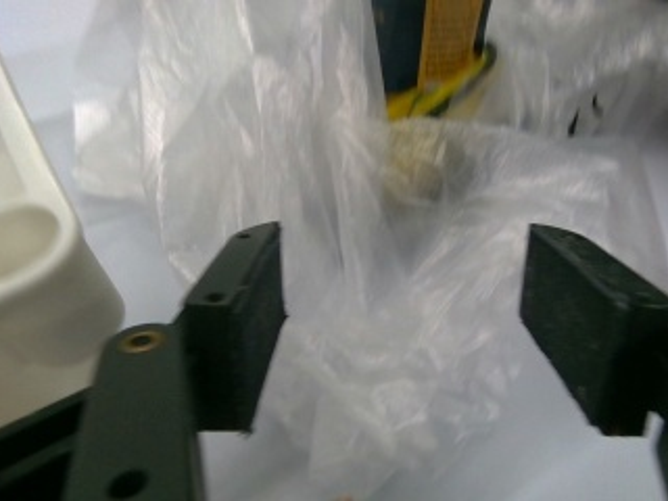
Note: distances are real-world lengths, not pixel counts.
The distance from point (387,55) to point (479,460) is 14.0 centimeters.
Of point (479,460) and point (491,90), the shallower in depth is point (479,460).
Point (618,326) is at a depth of 6.8 centimeters.
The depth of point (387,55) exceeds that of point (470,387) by 3.1 centimeters.
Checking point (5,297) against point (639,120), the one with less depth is point (5,297).
